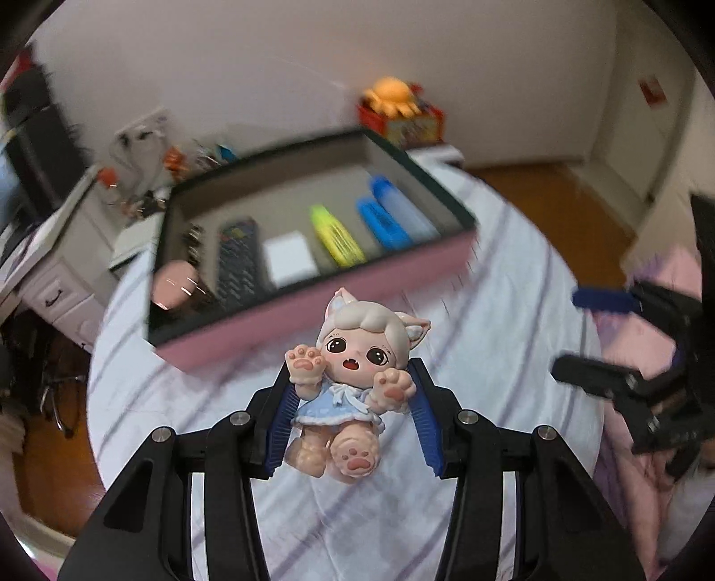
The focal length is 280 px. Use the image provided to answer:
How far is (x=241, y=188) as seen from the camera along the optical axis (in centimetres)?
32.6

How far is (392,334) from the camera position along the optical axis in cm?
10.9

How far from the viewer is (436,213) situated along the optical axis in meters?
0.259

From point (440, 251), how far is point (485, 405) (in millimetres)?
128

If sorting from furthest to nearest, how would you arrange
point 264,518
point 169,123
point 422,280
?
point 169,123
point 422,280
point 264,518

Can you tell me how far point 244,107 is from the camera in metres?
0.836

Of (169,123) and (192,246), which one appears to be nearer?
(192,246)

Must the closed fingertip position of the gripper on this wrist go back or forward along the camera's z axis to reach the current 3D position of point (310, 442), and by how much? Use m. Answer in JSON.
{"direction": "back", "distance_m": 0.047}

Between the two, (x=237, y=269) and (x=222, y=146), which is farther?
(x=222, y=146)

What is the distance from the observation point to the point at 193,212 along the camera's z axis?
314 mm

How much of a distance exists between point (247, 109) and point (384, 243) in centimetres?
99.7

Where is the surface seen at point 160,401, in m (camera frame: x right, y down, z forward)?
(-0.166, 0.093, 0.184)

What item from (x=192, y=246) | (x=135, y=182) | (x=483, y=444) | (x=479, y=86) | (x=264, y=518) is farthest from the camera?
(x=479, y=86)

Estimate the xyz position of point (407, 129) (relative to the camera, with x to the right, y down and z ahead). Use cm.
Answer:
(22.7, -66.4, 95.6)

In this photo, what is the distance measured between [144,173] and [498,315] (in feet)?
4.152

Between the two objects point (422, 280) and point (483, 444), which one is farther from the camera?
point (422, 280)

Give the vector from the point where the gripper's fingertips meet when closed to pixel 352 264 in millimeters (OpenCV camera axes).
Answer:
(1, -55, 61)

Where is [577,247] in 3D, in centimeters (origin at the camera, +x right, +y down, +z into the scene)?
(134.4, -27.5, 121.1)

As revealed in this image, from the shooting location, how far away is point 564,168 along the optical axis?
182.2cm

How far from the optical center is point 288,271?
0.227 metres

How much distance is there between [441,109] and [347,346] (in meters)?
1.499

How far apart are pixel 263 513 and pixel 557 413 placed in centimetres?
23.2

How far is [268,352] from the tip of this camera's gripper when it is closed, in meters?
0.106

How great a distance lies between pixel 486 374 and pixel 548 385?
0.060m

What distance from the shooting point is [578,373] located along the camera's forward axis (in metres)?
0.105

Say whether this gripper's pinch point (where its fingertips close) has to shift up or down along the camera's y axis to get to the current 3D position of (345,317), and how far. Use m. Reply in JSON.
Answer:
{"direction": "up", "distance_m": 0.025}

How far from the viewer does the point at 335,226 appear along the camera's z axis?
0.866ft
